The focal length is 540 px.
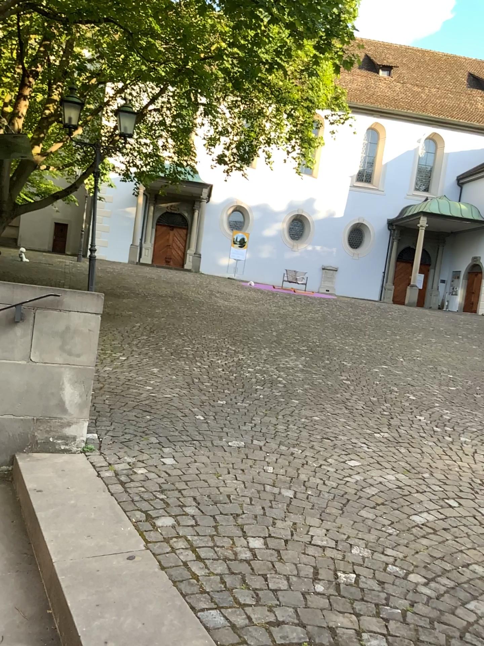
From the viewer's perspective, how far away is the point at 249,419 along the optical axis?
4.20 m

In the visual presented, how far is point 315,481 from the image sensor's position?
3.05 m

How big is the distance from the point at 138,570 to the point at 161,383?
9.97 ft

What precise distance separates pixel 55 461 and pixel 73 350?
0.62m

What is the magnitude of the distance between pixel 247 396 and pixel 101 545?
9.58 ft

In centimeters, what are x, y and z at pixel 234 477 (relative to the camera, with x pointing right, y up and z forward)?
(-4, -88, 296)

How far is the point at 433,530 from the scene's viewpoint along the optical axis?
263 cm

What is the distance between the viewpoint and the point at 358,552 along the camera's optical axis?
2283 millimetres

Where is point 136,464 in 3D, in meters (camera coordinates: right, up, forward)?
(-0.57, -0.81, 2.95)

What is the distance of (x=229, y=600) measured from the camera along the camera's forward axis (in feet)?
5.87

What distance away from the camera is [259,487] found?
286cm

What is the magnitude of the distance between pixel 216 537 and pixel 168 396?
237 centimetres

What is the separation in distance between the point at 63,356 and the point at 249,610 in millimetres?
1821

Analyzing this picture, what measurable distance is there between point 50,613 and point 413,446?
296 centimetres

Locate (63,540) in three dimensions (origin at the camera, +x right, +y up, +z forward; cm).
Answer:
(-68, -85, 205)

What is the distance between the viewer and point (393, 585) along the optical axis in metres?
2.06

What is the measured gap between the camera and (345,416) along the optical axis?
469cm

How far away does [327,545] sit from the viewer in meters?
2.31
